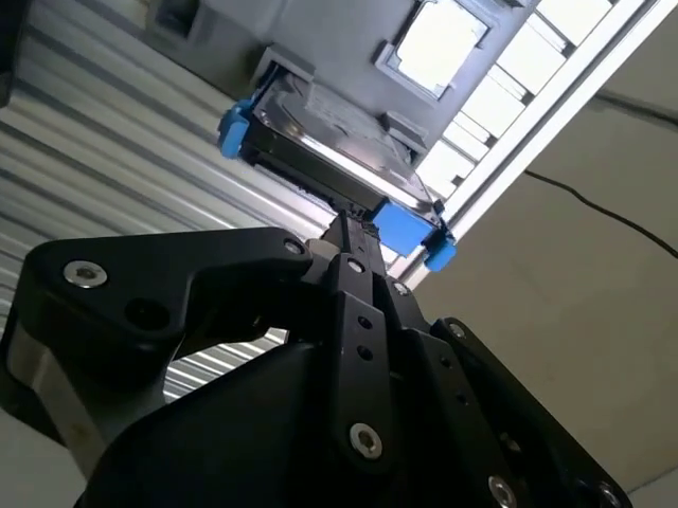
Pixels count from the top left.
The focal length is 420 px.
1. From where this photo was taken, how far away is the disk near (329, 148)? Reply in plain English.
The disk near (329, 148) sits 18.0 cm from the camera.
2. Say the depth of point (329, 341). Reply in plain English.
In this image, the depth of point (329, 341) is roughly 8.8 cm.
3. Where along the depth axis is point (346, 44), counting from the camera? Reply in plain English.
Point (346, 44) lies at roughly 28.6 cm from the camera.
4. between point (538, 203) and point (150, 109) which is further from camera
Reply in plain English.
Comparing how far point (538, 203) and point (150, 109) are from the camera, the farther is point (538, 203).
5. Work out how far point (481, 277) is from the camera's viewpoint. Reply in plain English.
As far as I can tell, point (481, 277) is 140.9 cm from the camera.
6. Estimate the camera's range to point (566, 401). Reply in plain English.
The camera is separated from point (566, 401) by 179.0 cm.
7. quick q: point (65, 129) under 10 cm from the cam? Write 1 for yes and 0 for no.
0
